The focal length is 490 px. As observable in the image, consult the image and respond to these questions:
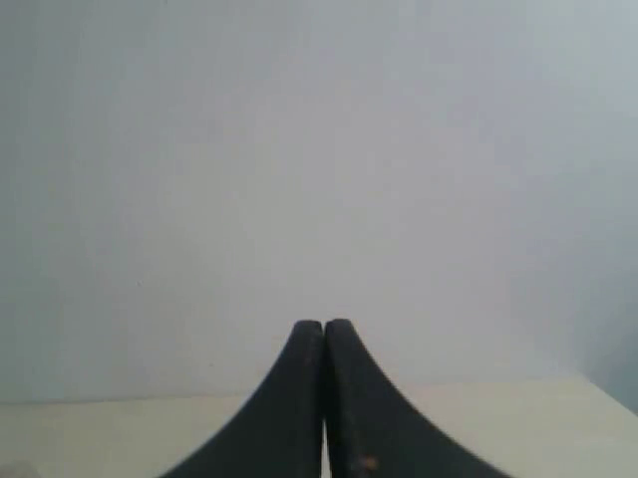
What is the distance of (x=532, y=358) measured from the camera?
2.410 ft

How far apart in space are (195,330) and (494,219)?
452 millimetres

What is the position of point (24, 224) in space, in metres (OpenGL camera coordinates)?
(-0.389, -0.005, -0.661)

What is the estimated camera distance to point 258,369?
714 millimetres

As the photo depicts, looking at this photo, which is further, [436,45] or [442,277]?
[442,277]

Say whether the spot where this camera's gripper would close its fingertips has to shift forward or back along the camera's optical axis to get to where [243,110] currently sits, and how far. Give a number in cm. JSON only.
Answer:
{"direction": "forward", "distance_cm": 52.2}

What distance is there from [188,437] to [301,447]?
0.618m

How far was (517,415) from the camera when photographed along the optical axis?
0.653 metres

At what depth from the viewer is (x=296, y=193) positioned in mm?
672

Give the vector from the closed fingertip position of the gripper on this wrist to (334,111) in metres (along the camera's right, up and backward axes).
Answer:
(0.022, 0.178, -0.527)

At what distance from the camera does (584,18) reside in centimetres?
64.1

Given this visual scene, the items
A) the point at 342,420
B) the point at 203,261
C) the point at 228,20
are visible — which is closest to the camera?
the point at 342,420

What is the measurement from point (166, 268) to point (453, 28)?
19.55 inches

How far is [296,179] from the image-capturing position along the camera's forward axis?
2.187ft

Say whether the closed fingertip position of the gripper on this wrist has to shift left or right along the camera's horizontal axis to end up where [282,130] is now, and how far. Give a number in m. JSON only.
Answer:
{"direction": "left", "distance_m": 0.047}

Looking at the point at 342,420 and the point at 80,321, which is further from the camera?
the point at 80,321

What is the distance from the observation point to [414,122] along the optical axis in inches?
25.83

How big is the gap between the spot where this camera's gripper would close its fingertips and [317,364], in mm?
26

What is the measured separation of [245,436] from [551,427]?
0.672 meters

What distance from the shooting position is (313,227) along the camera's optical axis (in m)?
0.684

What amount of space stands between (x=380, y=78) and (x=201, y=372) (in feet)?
1.576

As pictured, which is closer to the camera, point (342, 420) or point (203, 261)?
point (342, 420)

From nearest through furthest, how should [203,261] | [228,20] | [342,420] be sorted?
[342,420] → [228,20] → [203,261]

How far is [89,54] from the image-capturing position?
0.617m

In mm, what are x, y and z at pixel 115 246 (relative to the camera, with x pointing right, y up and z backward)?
(-275, -35, -675)

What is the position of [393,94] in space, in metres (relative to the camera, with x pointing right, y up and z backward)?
(0.100, 0.166, -0.646)

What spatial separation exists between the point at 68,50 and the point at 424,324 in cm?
60.0
